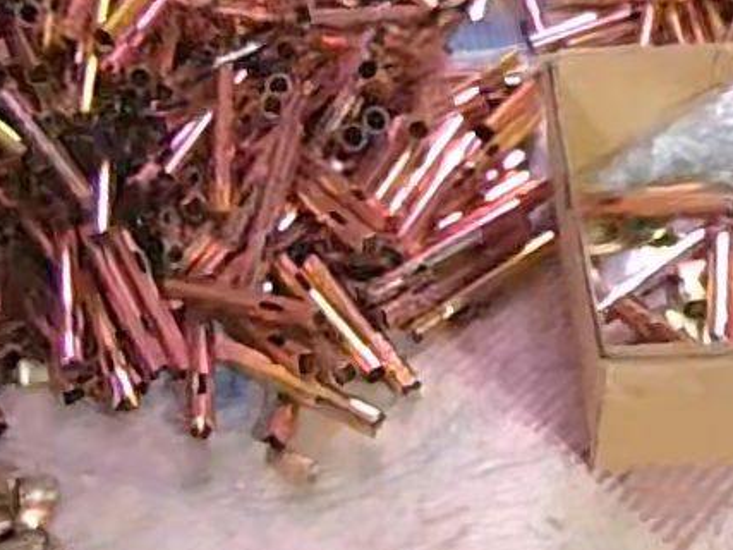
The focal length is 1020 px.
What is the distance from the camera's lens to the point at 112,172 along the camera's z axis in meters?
0.49

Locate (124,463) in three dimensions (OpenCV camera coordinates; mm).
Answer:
(-99, 77, 433)

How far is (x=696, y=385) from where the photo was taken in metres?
0.36

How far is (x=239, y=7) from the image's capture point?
0.57 meters

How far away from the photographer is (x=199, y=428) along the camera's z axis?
0.42 m

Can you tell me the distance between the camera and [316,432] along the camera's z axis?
432mm

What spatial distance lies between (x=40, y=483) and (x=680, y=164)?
1.027 ft

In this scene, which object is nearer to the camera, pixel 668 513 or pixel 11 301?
pixel 668 513

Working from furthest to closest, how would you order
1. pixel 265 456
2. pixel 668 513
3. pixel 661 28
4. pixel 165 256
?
1. pixel 661 28
2. pixel 165 256
3. pixel 265 456
4. pixel 668 513

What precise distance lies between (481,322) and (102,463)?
6.79 inches

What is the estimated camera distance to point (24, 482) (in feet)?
1.36

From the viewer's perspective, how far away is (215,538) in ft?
1.31

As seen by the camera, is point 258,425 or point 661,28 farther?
point 661,28

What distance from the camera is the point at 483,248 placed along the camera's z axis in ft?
1.56

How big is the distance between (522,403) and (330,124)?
0.17 meters

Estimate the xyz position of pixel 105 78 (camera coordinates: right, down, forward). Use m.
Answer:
(-0.123, -0.093, 0.495)

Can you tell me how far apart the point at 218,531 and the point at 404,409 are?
0.296 ft

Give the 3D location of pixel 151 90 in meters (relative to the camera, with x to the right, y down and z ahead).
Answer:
(-0.104, -0.090, 0.509)

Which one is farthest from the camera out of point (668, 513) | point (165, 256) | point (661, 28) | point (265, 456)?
point (661, 28)

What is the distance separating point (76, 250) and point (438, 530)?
0.22 metres

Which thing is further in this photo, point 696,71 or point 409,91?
point 409,91

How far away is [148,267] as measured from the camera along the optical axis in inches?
19.27
